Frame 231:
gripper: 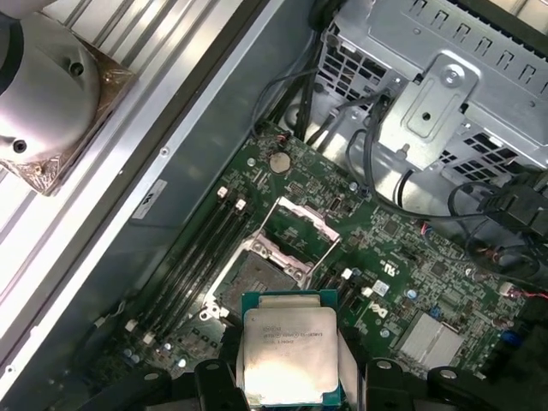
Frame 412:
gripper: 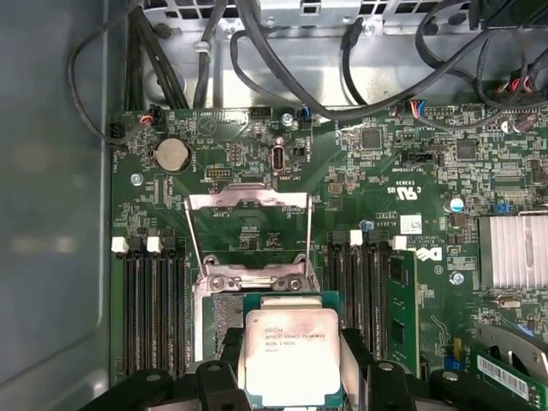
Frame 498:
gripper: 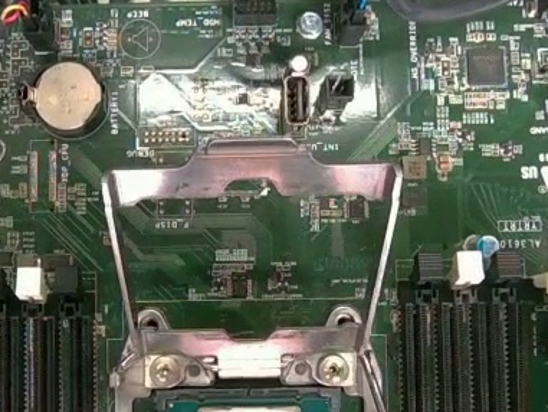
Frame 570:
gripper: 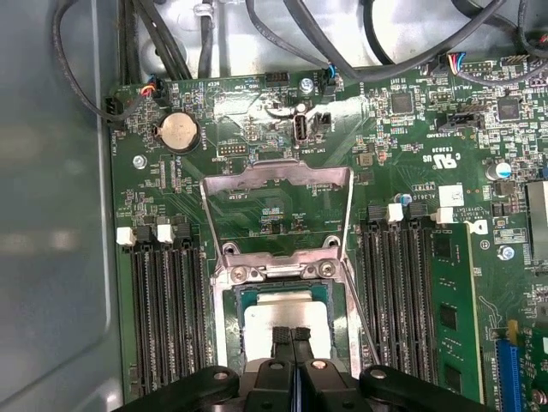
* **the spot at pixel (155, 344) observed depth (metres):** 0.180
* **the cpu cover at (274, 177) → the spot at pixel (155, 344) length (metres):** 0.109
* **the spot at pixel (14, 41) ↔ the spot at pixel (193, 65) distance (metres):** 0.098
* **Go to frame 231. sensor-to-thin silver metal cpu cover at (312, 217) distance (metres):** 0.276
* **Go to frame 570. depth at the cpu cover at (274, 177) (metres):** 0.185
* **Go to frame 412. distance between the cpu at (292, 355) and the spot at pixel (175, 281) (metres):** 0.087
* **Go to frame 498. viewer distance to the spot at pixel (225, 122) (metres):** 0.170
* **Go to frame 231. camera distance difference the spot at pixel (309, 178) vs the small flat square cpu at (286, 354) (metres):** 0.175
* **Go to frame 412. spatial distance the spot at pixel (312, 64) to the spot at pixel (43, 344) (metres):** 0.219
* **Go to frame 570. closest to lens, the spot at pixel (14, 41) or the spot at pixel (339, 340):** spot at pixel (14, 41)
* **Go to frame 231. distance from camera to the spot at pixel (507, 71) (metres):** 0.248
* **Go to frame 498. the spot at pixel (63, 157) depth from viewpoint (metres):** 0.164
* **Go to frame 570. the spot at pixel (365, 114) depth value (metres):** 0.186
